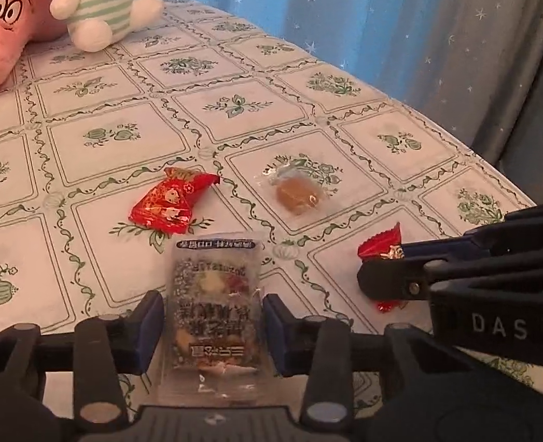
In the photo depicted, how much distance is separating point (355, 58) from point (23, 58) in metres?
0.672

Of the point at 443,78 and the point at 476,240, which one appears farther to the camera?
the point at 443,78

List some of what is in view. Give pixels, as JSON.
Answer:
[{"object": "clear rectangular snack packet", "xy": [212, 310]}]

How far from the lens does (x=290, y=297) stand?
181mm

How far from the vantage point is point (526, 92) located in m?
0.916

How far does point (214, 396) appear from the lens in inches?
5.05

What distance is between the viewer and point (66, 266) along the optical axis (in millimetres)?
168

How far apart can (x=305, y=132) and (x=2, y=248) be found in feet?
0.705

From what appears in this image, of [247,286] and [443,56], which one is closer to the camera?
[247,286]

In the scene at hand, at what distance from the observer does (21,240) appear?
17.1cm

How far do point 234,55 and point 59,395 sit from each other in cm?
33.9

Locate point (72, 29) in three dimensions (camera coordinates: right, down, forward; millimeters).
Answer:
(-190, -189, 309)

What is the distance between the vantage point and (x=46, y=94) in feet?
0.890

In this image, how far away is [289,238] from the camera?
20.6 cm

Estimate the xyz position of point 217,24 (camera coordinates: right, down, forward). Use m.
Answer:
(-0.060, -0.241, 0.431)

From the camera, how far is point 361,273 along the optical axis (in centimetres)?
18.1

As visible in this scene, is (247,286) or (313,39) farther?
(313,39)

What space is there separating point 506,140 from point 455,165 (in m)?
0.972
